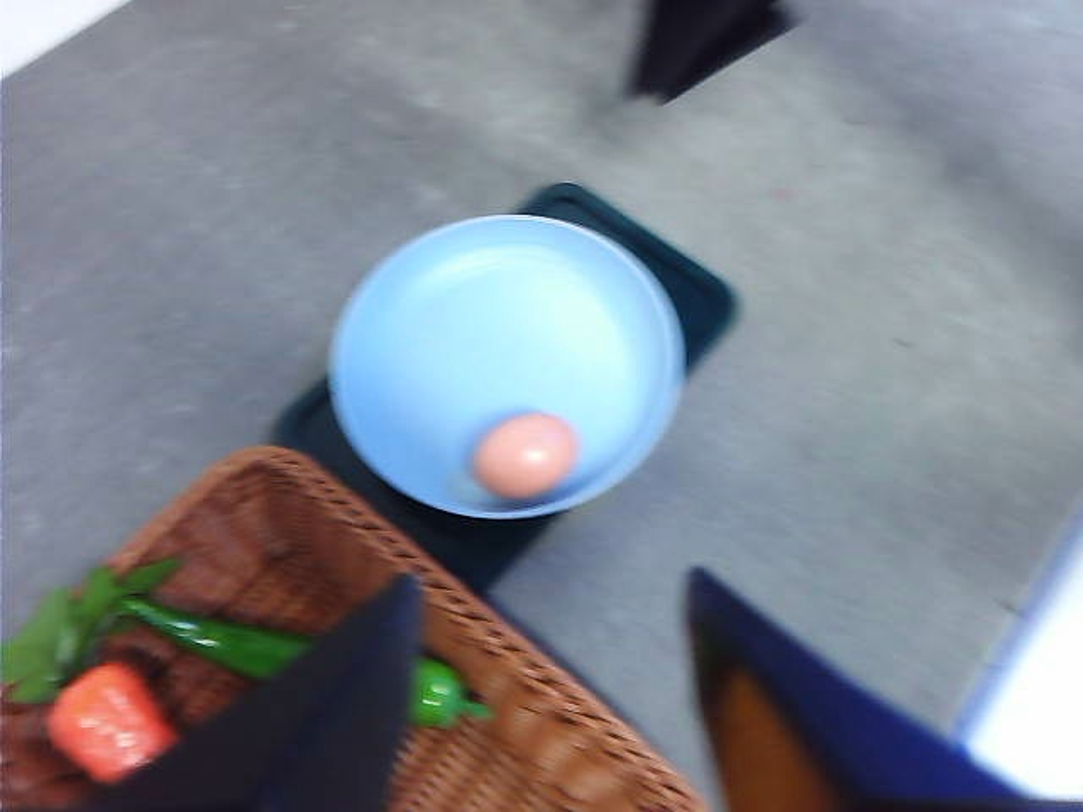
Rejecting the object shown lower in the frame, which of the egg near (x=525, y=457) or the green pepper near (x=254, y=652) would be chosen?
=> The egg
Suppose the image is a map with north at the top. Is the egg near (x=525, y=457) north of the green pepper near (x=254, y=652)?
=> Yes
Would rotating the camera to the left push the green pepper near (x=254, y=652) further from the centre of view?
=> No
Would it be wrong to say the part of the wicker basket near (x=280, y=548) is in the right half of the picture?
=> Yes
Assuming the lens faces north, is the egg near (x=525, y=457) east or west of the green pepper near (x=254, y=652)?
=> East
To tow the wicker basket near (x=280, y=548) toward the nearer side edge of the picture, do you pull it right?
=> No
